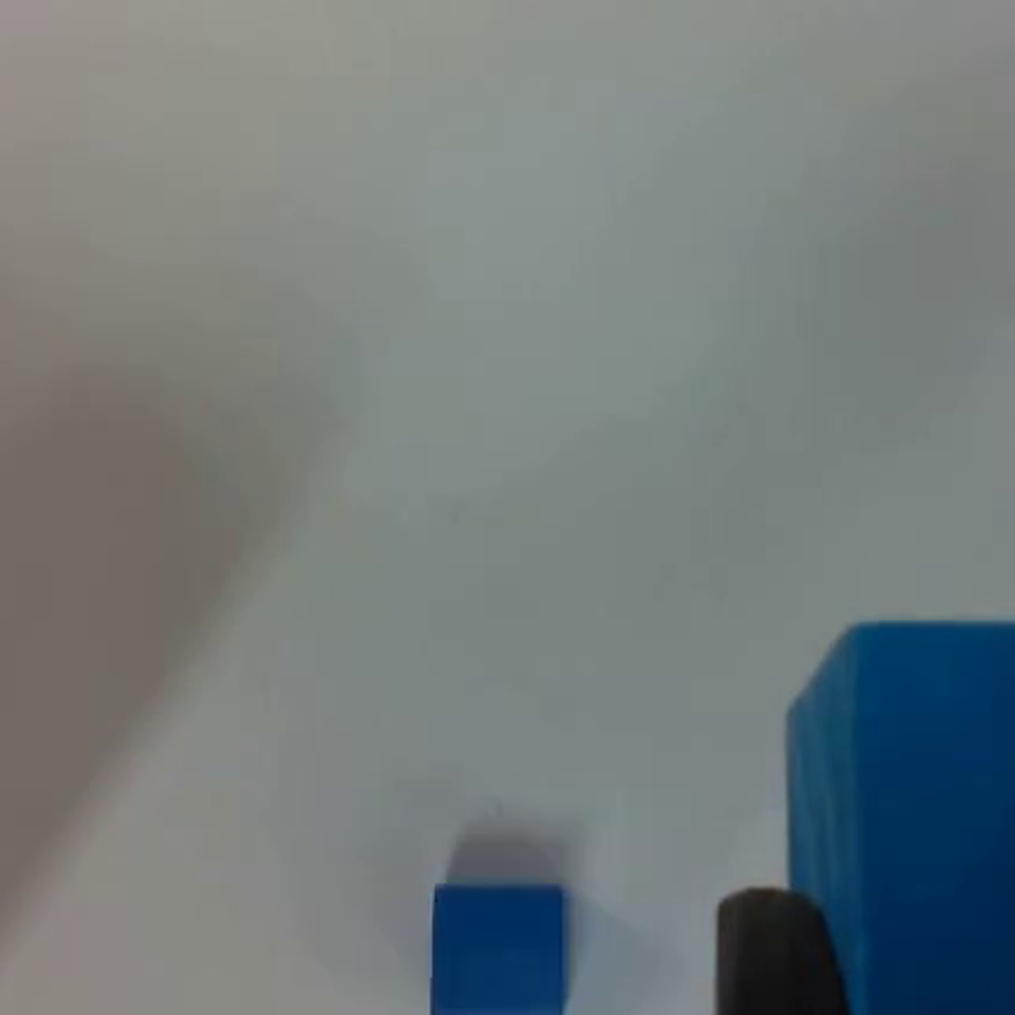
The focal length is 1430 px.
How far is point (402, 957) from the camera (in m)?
0.339
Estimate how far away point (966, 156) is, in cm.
36.1
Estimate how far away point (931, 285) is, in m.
0.357
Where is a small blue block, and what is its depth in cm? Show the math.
Position in the image: (496, 933)
Endpoints: (433, 951), (565, 951)
Span in the image = 565 - 433 = 132 px
Physical span ≈ 2.9 cm
Distance = focal length · physical span / span in the image = 1430 · 2.9 / 132 = 31.4 cm
